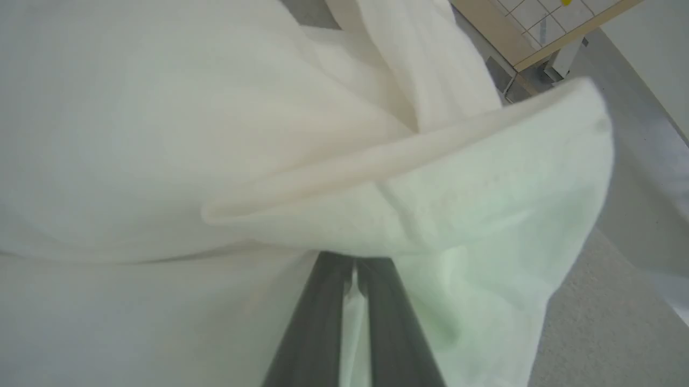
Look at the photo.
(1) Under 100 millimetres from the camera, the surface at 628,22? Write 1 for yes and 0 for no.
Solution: 0
